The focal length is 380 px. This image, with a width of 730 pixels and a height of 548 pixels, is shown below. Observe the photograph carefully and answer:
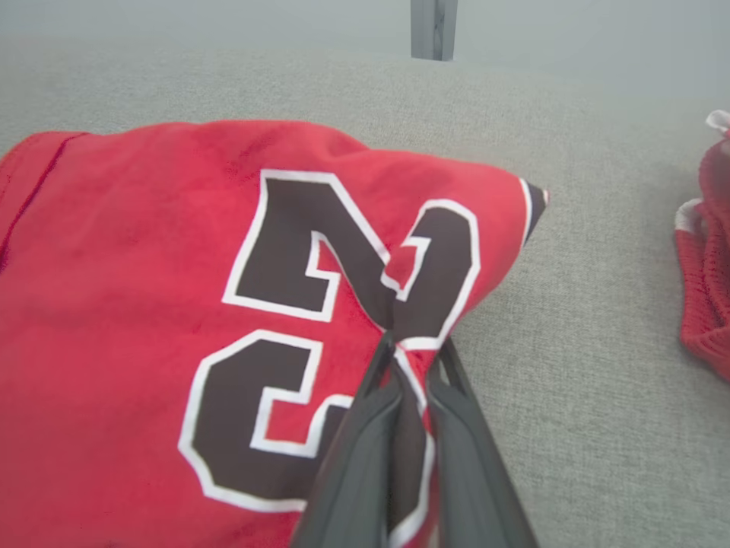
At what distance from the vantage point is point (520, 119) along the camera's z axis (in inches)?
10.20

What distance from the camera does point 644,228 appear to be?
0.600ft

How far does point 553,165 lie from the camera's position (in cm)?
22.1

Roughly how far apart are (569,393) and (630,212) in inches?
4.61

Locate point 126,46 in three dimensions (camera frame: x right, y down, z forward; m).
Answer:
(-0.227, -0.216, 0.393)

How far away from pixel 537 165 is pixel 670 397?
14.6 centimetres

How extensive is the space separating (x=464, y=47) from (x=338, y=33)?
0.20 metres

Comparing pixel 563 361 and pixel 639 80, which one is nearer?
pixel 563 361

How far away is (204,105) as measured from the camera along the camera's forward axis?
289 mm

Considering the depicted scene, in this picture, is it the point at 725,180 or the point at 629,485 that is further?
the point at 725,180

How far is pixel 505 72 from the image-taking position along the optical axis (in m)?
0.32

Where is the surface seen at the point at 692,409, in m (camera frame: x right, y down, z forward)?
(0.125, 0.051, 0.126)

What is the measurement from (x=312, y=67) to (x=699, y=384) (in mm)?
343

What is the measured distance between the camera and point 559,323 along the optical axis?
152 mm

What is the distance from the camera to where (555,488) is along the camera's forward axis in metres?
0.12

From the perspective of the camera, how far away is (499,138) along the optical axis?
0.799 ft

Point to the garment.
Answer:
[150,304]

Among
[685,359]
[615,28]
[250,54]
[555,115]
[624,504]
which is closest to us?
[624,504]
